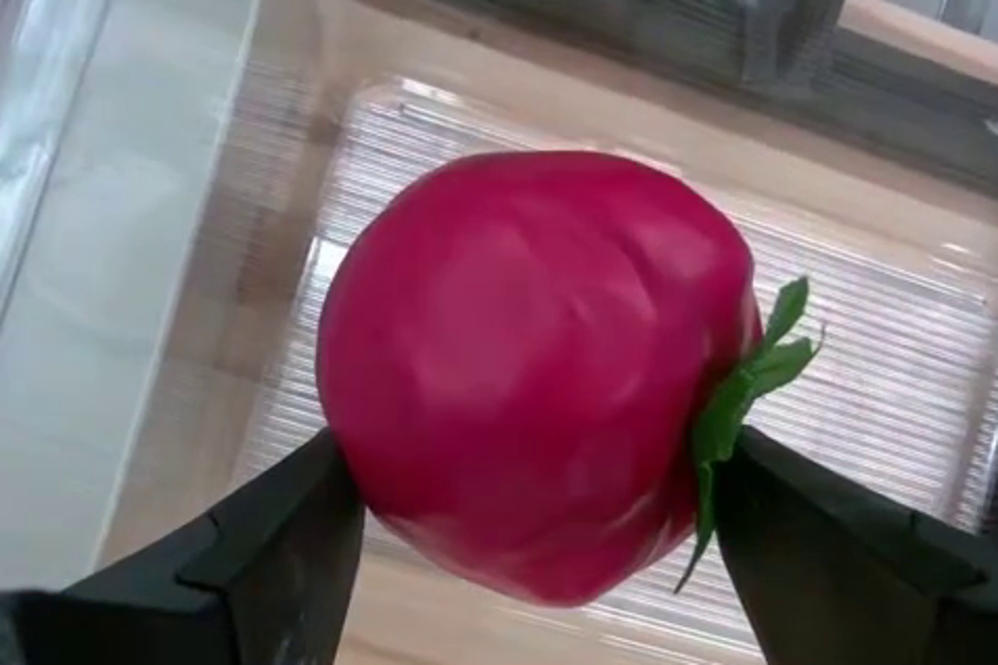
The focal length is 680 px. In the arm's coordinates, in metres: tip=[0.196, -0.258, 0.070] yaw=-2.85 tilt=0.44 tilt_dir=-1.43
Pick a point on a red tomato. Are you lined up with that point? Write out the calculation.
Red tomato: at (532, 369)
Where the gripper would land: (538, 456)
Gap right in the picture ≈ -0.007 m
Gap up in the picture ≈ 0.012 m
Picture right, in the arm's axes = (cos(yaw), sin(yaw)) = (cos(-2.85), sin(-2.85)) = (-0.958, -0.287)
Picture up, in the arm's axes = (-sin(yaw), cos(yaw)) = (0.287, -0.958)
Move = gap right * picture right + gap up * picture up = -0.007 * (-0.958, -0.287) + 0.012 * (0.287, -0.958) = (0.010, -0.009) m
New position = tip + move = (0.196, -0.258) + (0.010, -0.009) = (0.206, -0.267) m
Length of the move = sqrt(0.010^2 + (-0.009)^2) = 0.013 m
Lined up (within 0.02 m)? 0.013 < 0.02, so yes
